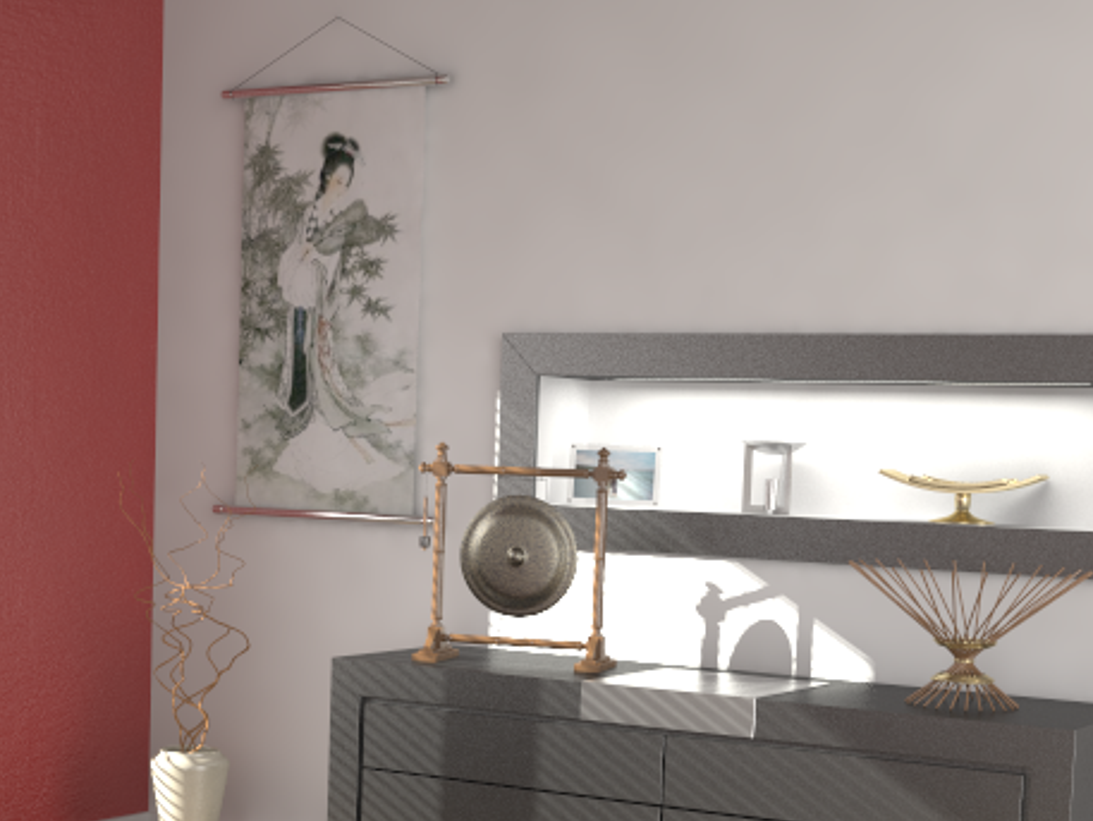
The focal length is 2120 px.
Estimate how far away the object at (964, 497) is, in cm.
473.4
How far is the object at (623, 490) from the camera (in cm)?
516.7
